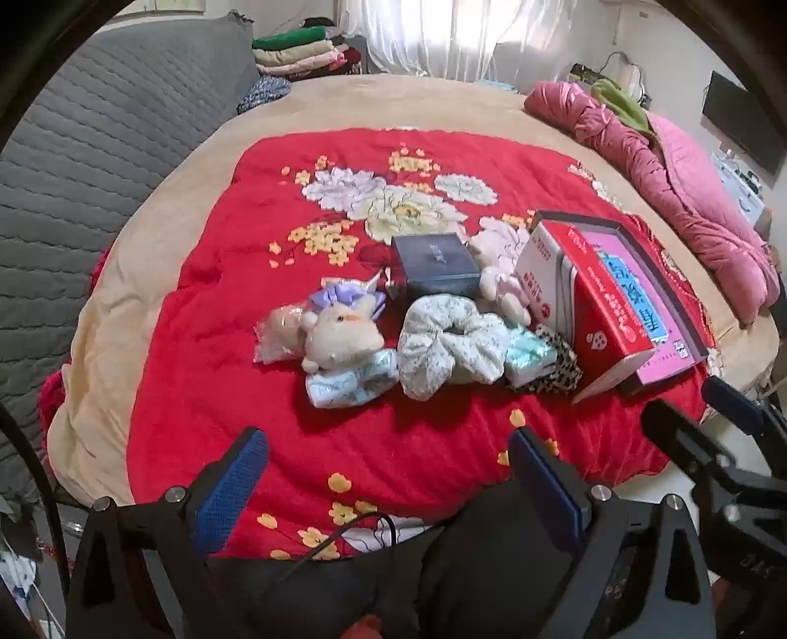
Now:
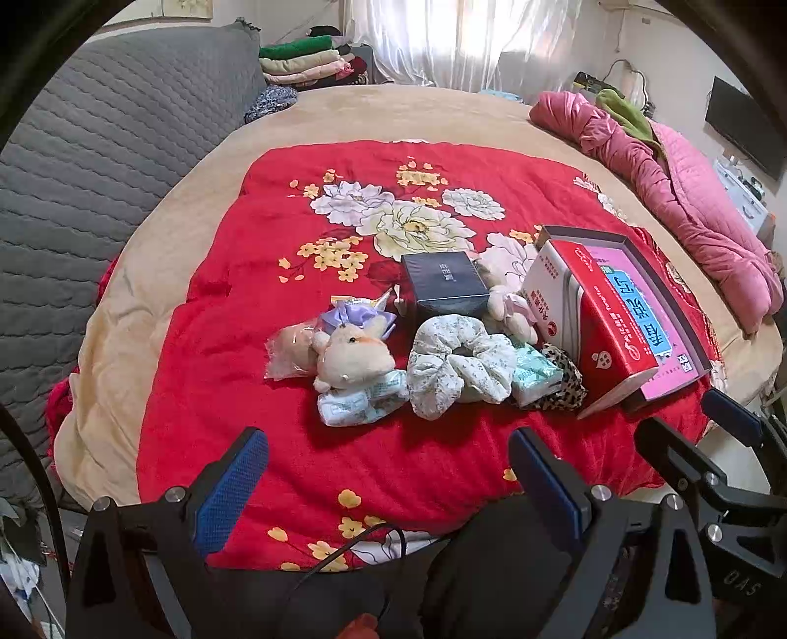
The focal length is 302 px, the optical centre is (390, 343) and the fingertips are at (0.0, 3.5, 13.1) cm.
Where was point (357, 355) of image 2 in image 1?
[346, 334]
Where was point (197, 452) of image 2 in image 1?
[186, 438]
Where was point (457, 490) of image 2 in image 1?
[450, 475]
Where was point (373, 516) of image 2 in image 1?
[363, 501]
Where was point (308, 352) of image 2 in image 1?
[297, 333]
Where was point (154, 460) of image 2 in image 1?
[144, 447]
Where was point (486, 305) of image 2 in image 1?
[477, 286]
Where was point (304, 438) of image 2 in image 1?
[293, 420]
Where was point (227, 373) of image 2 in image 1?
[217, 358]
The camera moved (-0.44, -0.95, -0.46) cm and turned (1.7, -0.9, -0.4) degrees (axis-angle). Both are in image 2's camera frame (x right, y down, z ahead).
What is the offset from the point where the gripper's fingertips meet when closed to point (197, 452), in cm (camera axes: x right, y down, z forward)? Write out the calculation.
In image 1: (186, 438)
Lens distortion: too large to triangulate
Estimated depth ≈ 22.6 cm
Right of the camera ≈ -18.0 cm
Down from the camera ≈ 10.2 cm
Offset = (right, down, depth) - fingertips = (-18.0, 10.2, 22.6) - (0.0, 3.5, 13.1) = (-18.0, 6.7, 9.5) cm
Would closing now pinch that exact spot? no
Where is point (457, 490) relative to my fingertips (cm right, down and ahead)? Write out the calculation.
In image 1: (450, 475)
Lens distortion: too large to triangulate
Estimated depth ≈ 24.1 cm
Right of the camera ≈ 5.9 cm
Down from the camera ≈ 13.1 cm
Offset = (right, down, depth) - fingertips = (5.9, 13.1, 24.1) - (0.0, 3.5, 13.1) = (5.9, 9.6, 11.0) cm
Would closing now pinch that exact spot? no
